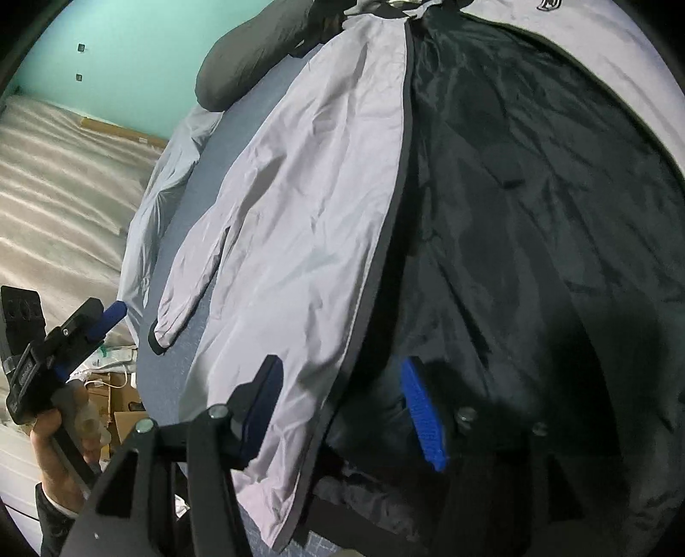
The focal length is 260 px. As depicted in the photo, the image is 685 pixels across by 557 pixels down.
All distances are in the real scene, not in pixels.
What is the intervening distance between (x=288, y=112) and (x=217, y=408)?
0.317m

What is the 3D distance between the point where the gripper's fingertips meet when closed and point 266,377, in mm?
45

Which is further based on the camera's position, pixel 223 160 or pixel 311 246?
pixel 223 160

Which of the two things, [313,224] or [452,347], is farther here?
[313,224]

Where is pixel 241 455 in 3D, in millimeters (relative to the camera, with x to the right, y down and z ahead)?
(-29, 48, 62)

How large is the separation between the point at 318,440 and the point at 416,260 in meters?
0.108

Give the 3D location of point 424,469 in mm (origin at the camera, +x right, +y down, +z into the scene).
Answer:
(43, 90, 105)

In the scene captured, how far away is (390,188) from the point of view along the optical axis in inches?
5.93

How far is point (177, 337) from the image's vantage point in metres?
0.389

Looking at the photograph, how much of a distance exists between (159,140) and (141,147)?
139 mm

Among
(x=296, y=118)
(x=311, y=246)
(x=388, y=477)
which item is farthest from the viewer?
(x=296, y=118)

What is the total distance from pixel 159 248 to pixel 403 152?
2.983 ft

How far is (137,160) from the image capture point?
1.139 meters

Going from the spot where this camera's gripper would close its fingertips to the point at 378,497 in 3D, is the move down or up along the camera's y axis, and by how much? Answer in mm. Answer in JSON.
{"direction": "down", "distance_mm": 79}

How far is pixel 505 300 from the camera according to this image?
9.7 cm

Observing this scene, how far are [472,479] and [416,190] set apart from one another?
146 millimetres

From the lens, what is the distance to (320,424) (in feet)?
0.392

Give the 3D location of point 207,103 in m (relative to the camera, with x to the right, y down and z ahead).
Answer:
(-0.550, -0.776, 0.760)

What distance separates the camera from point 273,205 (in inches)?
8.66

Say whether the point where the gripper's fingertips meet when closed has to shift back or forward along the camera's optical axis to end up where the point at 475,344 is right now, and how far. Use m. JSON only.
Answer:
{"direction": "back", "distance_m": 0.022}

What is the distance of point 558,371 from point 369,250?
11.3 cm

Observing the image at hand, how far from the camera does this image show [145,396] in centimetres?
50.3

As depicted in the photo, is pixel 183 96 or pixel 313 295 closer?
pixel 313 295

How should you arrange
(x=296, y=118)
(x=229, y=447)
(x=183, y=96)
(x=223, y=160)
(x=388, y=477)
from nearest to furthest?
(x=229, y=447), (x=388, y=477), (x=296, y=118), (x=223, y=160), (x=183, y=96)

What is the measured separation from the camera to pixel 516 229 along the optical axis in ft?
0.322

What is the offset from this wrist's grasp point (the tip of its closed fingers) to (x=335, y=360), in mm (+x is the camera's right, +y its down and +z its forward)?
(-4, -2, 1)

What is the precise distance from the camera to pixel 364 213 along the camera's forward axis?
0.515ft
